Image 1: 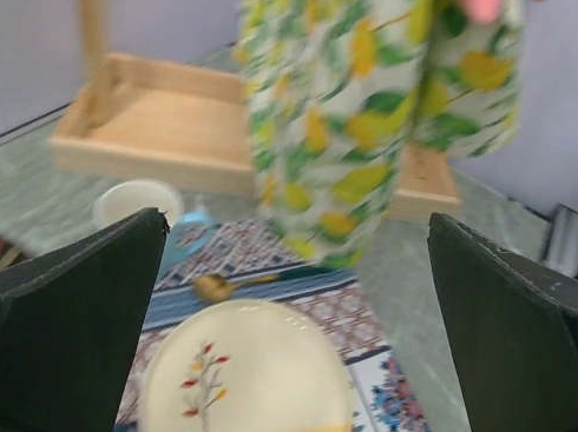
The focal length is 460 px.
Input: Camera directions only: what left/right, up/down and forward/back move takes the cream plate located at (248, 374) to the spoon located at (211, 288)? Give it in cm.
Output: 4.8 cm left, 7.7 cm up, 4.8 cm forward.
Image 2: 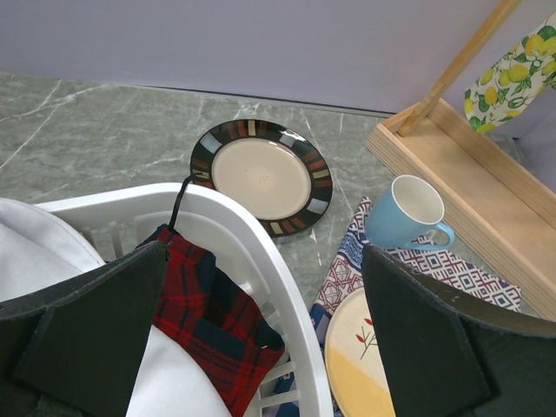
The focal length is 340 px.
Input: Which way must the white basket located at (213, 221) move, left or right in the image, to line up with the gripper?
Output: Right.
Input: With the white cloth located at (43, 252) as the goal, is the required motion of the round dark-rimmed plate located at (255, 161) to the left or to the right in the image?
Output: Left.
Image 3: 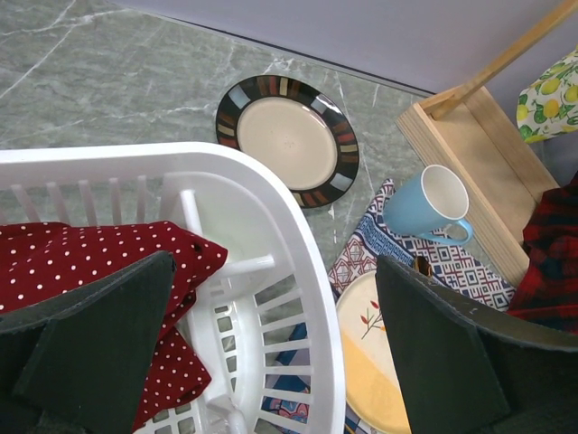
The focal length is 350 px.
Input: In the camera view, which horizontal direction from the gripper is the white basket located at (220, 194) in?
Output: Left.
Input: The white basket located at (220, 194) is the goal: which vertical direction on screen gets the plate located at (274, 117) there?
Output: Down.
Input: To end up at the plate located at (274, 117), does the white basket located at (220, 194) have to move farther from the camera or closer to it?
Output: Farther.
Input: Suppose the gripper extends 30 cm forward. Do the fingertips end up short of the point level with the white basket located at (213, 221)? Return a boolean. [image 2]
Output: False
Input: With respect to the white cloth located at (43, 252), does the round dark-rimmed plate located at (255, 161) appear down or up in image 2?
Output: Up.
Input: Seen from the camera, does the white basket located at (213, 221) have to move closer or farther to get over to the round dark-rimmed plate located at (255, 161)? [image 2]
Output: Farther.
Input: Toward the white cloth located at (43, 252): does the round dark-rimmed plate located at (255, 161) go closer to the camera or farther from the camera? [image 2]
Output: Closer.
